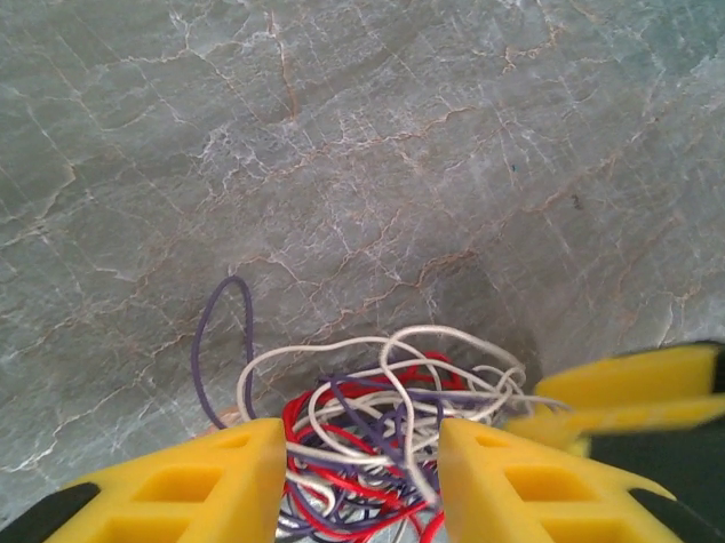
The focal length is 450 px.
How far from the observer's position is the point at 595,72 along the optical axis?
22.8cm

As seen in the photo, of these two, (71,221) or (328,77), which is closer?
(71,221)

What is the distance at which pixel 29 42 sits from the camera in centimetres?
13.9

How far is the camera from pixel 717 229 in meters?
0.252

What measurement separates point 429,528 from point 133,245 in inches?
5.63

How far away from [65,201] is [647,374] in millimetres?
205

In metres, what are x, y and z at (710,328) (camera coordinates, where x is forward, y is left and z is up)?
(0.243, -0.187, -0.031)

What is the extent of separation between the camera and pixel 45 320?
135 millimetres

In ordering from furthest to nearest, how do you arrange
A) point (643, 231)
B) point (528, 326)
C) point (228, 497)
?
point (643, 231)
point (528, 326)
point (228, 497)

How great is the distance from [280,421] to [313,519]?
0.247 ft

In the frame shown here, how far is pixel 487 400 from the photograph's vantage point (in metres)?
0.172

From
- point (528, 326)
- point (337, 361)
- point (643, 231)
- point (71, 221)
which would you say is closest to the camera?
point (71, 221)

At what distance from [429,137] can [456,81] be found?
31mm

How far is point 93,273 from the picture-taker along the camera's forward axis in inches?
5.53

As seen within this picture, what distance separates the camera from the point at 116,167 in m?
0.145

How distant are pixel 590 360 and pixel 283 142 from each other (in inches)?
6.66

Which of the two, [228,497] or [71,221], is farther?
[71,221]

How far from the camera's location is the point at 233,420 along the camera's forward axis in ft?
0.499

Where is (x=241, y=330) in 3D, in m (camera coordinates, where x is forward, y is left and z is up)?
(0.155, 0.042, -0.021)

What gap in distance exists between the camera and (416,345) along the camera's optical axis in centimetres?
17.9

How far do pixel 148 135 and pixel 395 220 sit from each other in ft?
0.308

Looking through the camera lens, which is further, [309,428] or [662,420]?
[309,428]

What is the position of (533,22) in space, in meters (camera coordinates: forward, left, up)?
(0.215, -0.082, 0.119)
